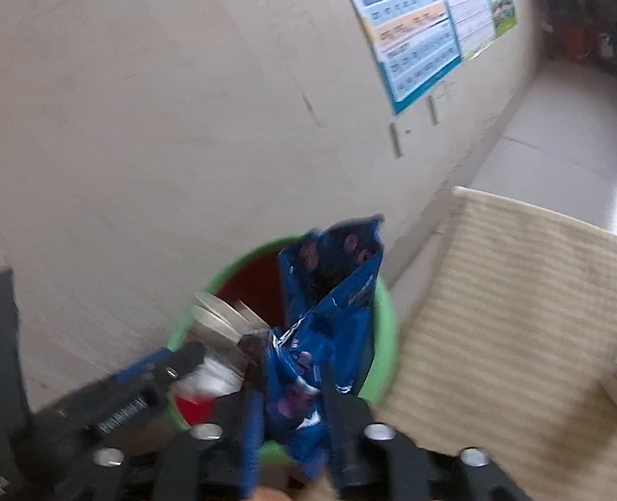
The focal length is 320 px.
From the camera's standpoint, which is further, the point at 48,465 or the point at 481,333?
the point at 481,333

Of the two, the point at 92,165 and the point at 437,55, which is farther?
the point at 437,55

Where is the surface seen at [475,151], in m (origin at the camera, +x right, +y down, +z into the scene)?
(0.557, -0.346, 0.928)

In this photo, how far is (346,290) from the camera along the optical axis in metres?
0.133

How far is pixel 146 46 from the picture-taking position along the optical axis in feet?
0.935

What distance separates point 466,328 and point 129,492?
26.5 centimetres

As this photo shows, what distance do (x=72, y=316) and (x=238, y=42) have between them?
43.0 centimetres

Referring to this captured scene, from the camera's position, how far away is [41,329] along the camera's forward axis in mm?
304

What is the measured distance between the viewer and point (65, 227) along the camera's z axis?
0.300m

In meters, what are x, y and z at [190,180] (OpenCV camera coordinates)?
(-0.153, -0.096, 0.395)

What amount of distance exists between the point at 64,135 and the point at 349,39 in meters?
0.461

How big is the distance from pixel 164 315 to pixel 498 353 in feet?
1.422

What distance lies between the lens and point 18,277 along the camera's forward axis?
268 mm

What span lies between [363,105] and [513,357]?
493 mm

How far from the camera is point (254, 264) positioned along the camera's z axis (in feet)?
1.245

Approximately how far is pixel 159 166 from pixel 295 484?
14.99 inches

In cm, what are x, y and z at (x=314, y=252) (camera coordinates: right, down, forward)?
(0.3, 0.1, 16.2)

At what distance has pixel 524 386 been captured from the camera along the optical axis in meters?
0.192

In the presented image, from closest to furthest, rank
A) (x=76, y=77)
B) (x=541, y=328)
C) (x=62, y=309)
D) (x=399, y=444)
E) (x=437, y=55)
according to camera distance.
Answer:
(x=399, y=444)
(x=541, y=328)
(x=76, y=77)
(x=62, y=309)
(x=437, y=55)

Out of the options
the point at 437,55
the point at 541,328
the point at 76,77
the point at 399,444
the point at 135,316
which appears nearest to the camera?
the point at 399,444

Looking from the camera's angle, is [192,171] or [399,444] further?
[192,171]

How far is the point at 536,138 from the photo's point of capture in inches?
38.11

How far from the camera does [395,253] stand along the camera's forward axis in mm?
787
